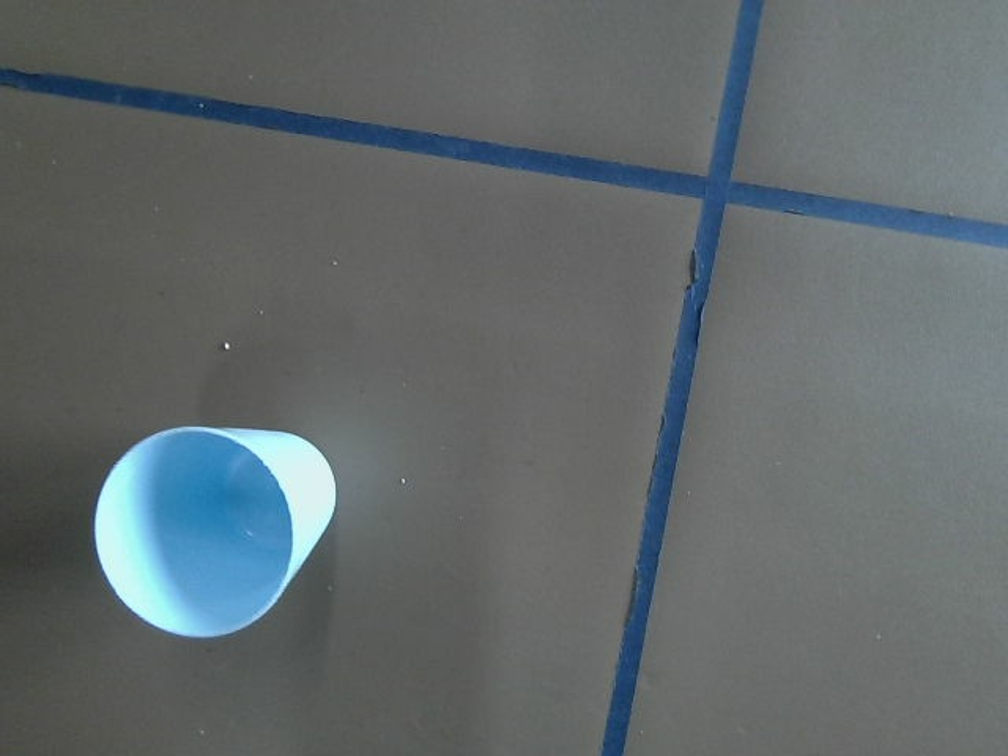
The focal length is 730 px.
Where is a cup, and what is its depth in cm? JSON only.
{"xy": [211, 515], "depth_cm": 33.8}
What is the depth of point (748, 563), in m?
0.34
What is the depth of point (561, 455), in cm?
34.3
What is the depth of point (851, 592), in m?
0.34
